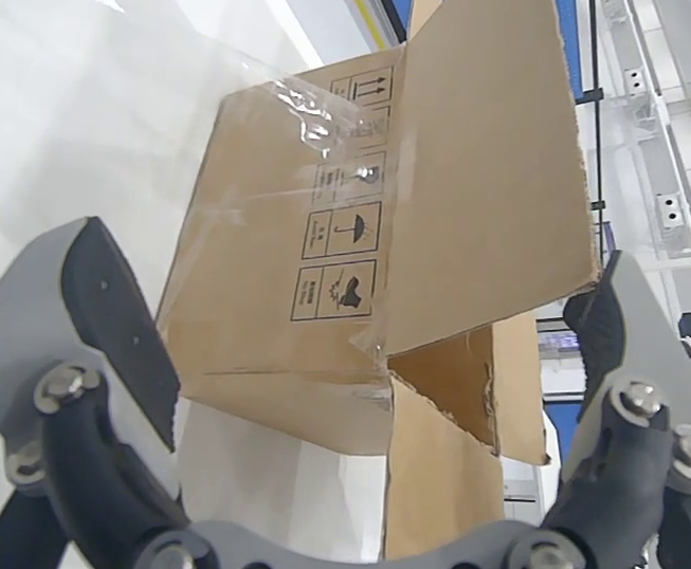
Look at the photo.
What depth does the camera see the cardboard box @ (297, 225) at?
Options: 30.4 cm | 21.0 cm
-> 30.4 cm
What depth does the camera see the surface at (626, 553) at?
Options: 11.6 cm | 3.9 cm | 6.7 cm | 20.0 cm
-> 6.7 cm
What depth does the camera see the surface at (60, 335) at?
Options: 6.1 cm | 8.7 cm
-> 8.7 cm
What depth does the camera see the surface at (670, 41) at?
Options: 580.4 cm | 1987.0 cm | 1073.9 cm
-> 580.4 cm
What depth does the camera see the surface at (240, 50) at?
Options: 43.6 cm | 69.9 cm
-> 43.6 cm
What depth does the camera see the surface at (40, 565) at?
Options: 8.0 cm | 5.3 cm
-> 8.0 cm
